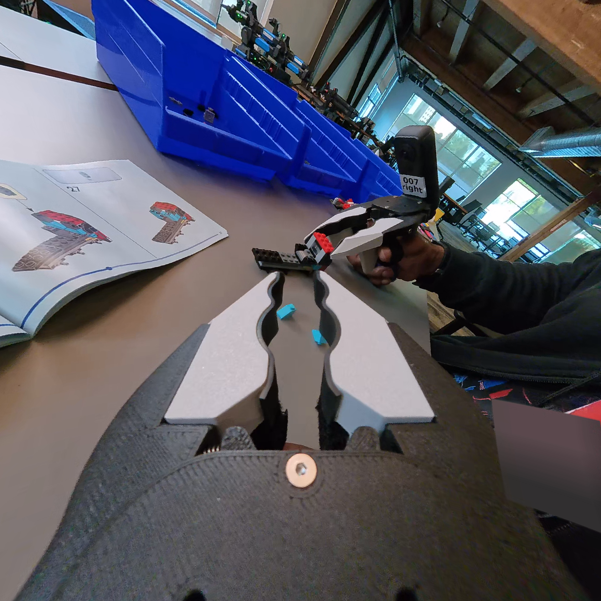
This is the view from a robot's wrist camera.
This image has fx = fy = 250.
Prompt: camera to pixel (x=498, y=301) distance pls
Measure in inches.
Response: 15.4 in

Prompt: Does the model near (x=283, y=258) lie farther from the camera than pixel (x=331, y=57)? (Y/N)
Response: N

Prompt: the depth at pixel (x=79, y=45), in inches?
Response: 15.6 in

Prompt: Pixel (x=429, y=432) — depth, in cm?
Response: 6.0 cm

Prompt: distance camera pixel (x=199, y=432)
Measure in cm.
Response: 6.1 cm

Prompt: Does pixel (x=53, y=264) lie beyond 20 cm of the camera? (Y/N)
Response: N

